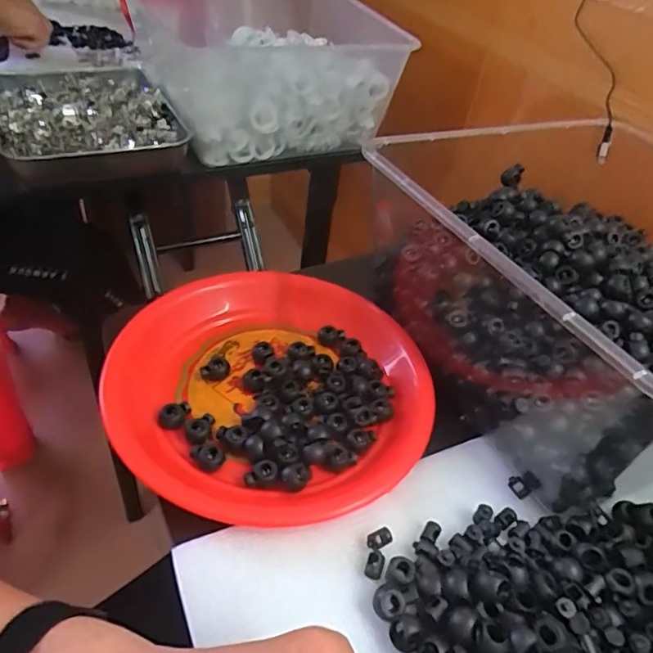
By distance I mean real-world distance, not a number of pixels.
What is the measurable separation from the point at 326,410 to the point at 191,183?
2.393ft

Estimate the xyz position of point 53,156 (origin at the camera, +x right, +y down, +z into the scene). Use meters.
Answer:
(-0.293, -0.182, 0.581)

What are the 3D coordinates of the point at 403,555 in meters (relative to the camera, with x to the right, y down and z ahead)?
(0.044, 0.132, 0.314)

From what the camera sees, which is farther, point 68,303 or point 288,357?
point 68,303

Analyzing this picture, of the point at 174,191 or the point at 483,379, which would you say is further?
the point at 174,191

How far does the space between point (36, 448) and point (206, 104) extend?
0.820 metres

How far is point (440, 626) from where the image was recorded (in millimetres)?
278

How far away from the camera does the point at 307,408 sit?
1.263 feet

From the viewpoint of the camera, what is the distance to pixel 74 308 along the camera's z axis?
106.8 centimetres

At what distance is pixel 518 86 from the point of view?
102.9 cm

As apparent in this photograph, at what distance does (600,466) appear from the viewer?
342mm

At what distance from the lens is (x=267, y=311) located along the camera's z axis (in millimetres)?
472

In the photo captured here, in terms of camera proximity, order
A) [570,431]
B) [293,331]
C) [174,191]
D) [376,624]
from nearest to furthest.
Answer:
1. [376,624]
2. [570,431]
3. [293,331]
4. [174,191]

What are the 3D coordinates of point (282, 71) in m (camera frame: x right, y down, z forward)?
(-0.052, -0.305, 0.648)

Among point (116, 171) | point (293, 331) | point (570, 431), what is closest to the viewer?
point (570, 431)

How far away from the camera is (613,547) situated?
1.051 ft

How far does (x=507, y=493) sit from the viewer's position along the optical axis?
35.7cm

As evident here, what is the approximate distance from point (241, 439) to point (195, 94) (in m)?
0.524

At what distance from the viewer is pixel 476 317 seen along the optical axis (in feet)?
1.320

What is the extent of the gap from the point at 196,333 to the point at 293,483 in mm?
165

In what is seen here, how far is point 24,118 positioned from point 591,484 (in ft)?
2.169

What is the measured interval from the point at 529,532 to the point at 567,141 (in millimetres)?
359
